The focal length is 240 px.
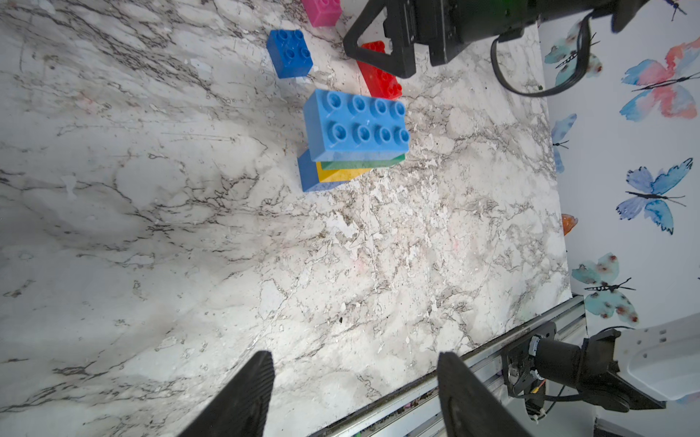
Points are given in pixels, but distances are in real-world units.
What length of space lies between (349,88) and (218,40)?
0.134 m

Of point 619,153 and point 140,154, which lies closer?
point 140,154

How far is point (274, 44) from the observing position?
0.224m

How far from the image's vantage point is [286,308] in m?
0.223

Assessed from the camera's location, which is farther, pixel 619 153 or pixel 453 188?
pixel 619 153

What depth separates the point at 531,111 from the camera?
553mm

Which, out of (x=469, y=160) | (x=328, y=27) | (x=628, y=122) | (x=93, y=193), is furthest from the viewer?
(x=628, y=122)

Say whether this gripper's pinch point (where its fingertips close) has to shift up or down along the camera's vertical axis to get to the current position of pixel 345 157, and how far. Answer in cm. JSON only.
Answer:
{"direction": "up", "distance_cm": 8.7}

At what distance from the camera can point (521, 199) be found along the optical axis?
487mm

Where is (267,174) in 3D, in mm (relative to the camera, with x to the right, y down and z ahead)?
(-79, -41, 225)

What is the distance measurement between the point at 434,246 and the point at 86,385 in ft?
1.114

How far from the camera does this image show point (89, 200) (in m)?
0.162

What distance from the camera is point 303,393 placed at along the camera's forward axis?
22.5cm

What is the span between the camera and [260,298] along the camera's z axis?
0.212m

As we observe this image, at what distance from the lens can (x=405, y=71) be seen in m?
0.202

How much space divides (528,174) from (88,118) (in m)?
0.648

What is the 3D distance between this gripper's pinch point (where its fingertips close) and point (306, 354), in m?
0.155

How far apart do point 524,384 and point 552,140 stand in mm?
530

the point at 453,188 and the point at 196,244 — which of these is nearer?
the point at 196,244

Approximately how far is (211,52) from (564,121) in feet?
2.652

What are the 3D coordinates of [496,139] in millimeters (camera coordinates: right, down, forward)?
(267, -146, 457)

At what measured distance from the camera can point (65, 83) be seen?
161 millimetres

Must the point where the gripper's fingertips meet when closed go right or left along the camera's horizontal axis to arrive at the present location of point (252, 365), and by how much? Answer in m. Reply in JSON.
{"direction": "left", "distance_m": 0.034}

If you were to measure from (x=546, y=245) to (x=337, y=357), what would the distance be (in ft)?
1.724

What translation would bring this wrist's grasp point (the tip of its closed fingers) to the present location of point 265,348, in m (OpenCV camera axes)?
(-0.075, 0.051, 0.116)

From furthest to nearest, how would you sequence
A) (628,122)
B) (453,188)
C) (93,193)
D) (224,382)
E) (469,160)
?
(628,122), (469,160), (453,188), (224,382), (93,193)

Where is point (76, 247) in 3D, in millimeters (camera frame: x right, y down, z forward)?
(-177, 14, 157)
